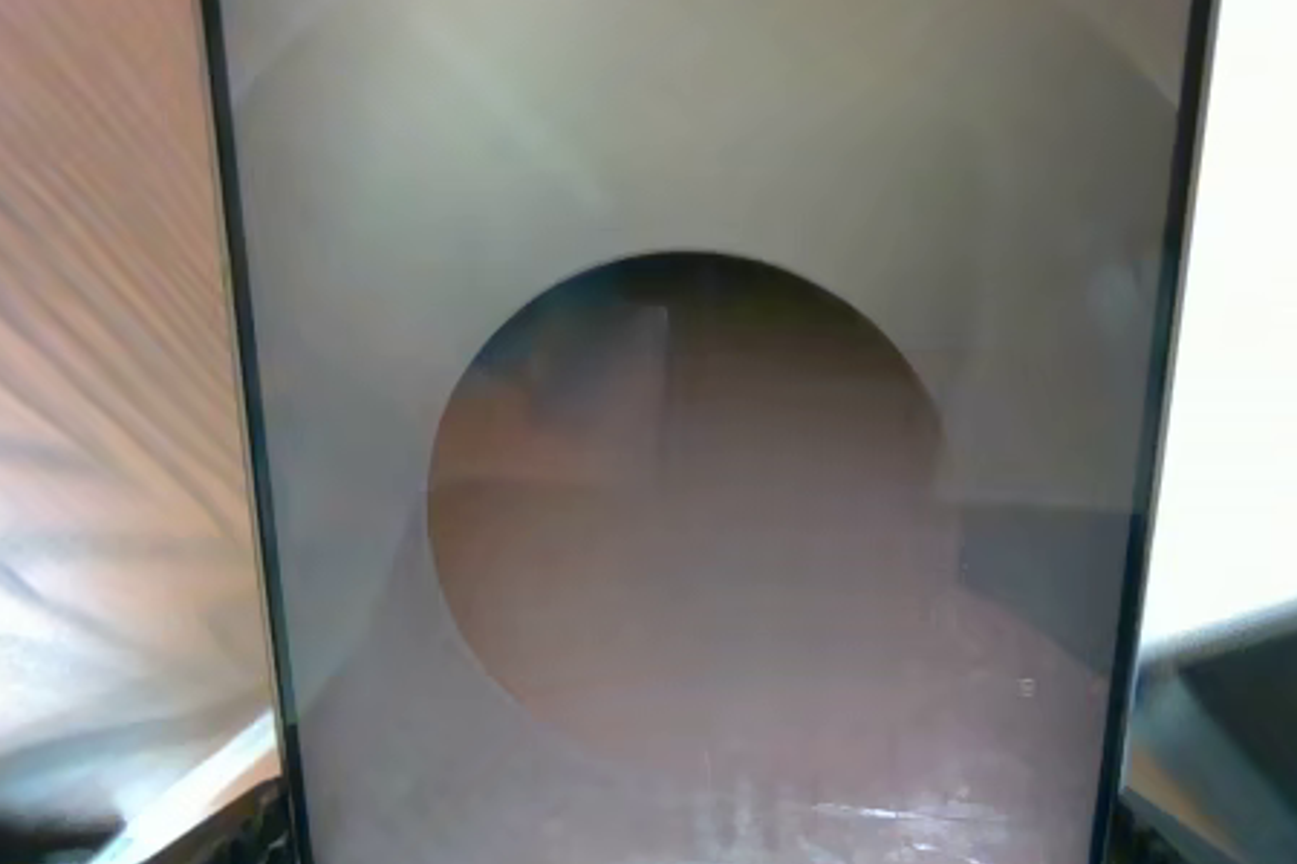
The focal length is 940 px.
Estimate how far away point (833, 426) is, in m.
0.086
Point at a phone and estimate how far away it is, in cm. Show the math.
Pixel: (706, 255)
Edge pixels: (258, 501), (1151, 501)
Size in the image = 1151 - 258 = 893 px
Actual size ≈ 8.2 cm
Distance from the camera = focal length × actual size / size in the image = 940 × 8.2 / 893 = 8.6 cm
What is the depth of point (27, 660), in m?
0.389
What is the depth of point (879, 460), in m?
0.086
